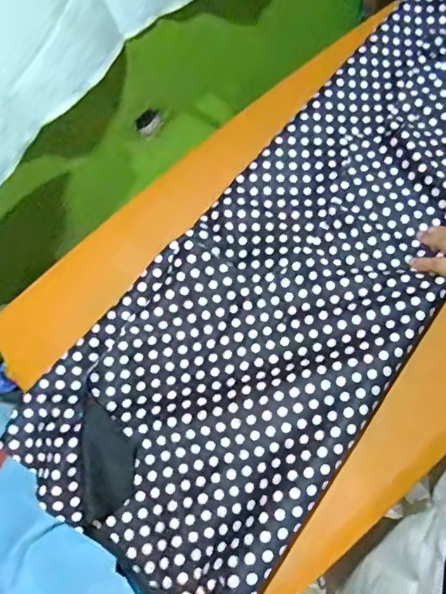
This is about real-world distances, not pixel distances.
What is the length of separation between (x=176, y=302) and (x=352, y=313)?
0.20 meters

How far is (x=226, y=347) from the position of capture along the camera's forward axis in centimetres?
59.0

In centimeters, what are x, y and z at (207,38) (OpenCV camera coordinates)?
(-2.2, -49.8, 100.4)

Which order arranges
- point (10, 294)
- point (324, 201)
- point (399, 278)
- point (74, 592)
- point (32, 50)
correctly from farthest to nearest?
point (10, 294) → point (32, 50) → point (74, 592) → point (324, 201) → point (399, 278)

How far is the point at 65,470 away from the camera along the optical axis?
576 mm

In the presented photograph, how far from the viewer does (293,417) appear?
0.53 m

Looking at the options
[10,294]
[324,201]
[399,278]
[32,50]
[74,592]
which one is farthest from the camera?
[10,294]

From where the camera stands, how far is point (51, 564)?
70.1 centimetres

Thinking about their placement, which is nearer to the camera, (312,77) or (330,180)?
(330,180)

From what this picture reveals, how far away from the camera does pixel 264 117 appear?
0.75 metres

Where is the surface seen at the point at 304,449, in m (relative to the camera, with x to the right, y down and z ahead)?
(0.086, 0.157, 0.511)

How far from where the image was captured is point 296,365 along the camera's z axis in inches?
21.77

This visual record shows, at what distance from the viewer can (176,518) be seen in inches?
21.07

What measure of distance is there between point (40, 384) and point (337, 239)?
0.38 m

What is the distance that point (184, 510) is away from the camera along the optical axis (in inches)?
21.12

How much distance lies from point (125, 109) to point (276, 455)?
0.75 meters

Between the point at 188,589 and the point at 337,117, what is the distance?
57.3 cm

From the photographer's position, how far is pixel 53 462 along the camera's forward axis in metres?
0.58

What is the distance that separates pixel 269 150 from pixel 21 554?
607 mm

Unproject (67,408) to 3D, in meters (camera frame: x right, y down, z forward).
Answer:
(-0.167, 0.126, 0.601)

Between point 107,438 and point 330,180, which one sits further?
point 330,180

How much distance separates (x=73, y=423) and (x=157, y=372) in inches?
4.07

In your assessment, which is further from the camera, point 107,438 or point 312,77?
point 312,77
